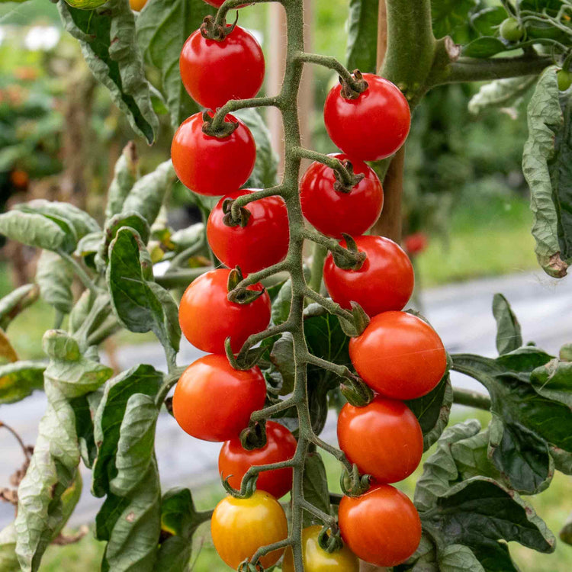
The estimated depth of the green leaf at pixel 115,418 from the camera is 39 centimetres.
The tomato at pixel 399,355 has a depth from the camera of 32 centimetres.
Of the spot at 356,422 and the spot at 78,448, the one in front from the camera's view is the spot at 356,422.
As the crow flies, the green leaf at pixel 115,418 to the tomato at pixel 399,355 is 12 centimetres.
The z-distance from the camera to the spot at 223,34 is 33 centimetres.
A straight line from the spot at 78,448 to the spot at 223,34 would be 17 centimetres long.
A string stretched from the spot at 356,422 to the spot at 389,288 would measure 4 centimetres.
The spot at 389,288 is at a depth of 33 centimetres.
